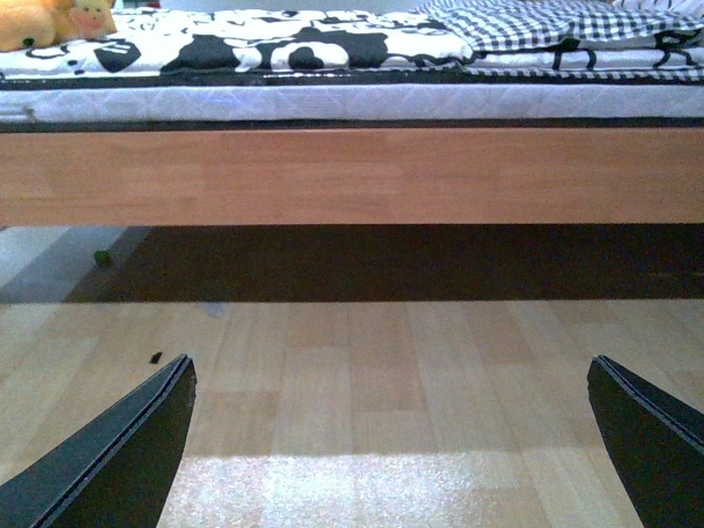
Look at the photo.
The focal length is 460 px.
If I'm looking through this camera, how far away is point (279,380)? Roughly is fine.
The camera is separated from point (279,380) by 87 cm.
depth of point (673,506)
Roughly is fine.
The range from the camera to point (673,506) is 8 cm.
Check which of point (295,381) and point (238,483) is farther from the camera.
Between point (295,381) and point (238,483), the object deeper in the scene is point (295,381).
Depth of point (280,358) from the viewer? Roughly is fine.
Along the camera's viewing axis, point (280,358) is 92 cm out.
